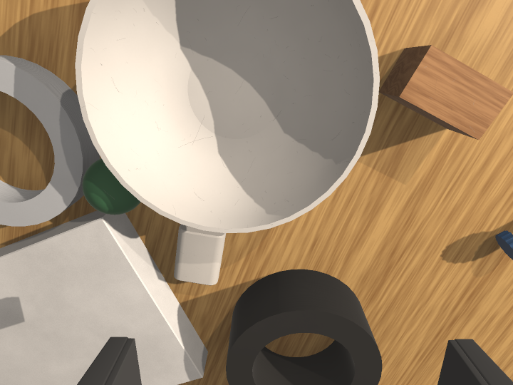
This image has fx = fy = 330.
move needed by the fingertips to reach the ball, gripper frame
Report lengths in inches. 4.1 left, then 0.6 up, then 4.5 forward
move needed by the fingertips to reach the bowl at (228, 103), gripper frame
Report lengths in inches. 1.2 left, then 2.6 up, then 5.8 forward
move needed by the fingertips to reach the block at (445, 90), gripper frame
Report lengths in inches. 3.7 right, then 3.0 up, then 4.5 forward
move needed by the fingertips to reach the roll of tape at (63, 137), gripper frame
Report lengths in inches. 5.2 left, then 1.9 up, then 5.1 forward
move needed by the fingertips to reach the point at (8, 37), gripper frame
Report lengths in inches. 6.7 left, then 4.2 up, then 6.0 forward
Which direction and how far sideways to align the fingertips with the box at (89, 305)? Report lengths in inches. 5.4 left
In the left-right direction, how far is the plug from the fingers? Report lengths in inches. 2.1 left
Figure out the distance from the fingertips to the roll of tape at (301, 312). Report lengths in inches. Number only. 5.1
